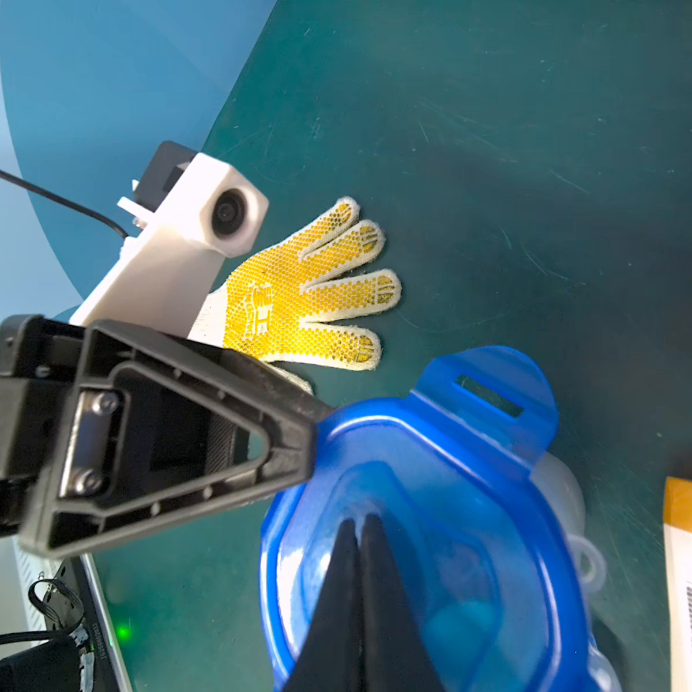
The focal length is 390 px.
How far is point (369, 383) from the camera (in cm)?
27.8
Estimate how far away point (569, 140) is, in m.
0.239
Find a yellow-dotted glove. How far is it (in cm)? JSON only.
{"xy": [276, 304], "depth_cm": 34.0}
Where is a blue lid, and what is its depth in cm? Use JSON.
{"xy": [426, 459], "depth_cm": 9.5}
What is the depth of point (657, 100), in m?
0.218
